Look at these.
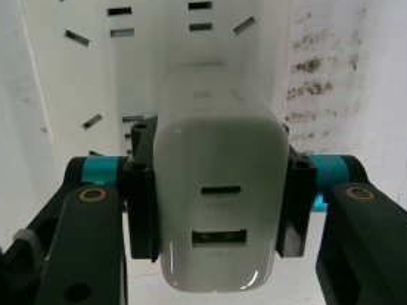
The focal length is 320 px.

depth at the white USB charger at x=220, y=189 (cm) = 7.8
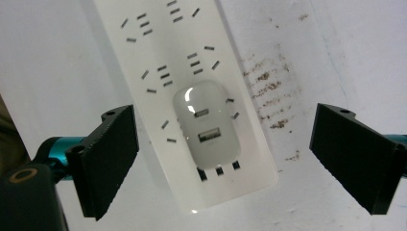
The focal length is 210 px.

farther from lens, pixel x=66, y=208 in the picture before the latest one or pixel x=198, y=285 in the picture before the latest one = pixel x=198, y=285 in the picture before the latest one
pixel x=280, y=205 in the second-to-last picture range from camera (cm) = 8.2
